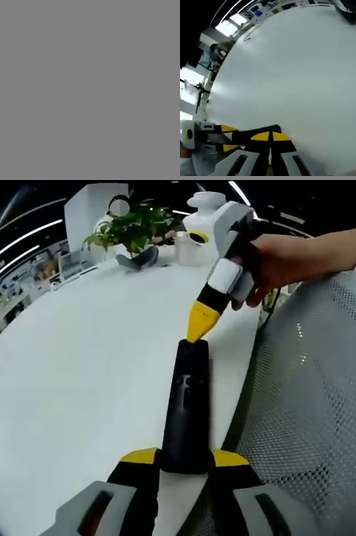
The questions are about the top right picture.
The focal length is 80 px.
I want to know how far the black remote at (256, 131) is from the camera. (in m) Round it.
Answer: 0.13
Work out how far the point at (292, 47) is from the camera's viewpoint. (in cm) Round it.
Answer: 20
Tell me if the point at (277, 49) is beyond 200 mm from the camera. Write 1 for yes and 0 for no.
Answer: 1
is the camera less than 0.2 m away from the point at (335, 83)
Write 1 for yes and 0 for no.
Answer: 1
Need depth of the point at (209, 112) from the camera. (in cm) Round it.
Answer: 44
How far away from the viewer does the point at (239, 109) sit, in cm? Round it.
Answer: 22
